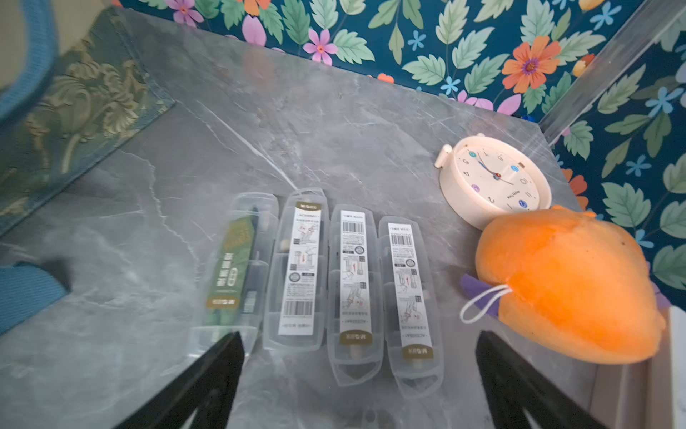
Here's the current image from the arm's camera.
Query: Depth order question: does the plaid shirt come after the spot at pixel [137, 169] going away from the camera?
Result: No plaid shirt in view.
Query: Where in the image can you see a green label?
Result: [234, 267]
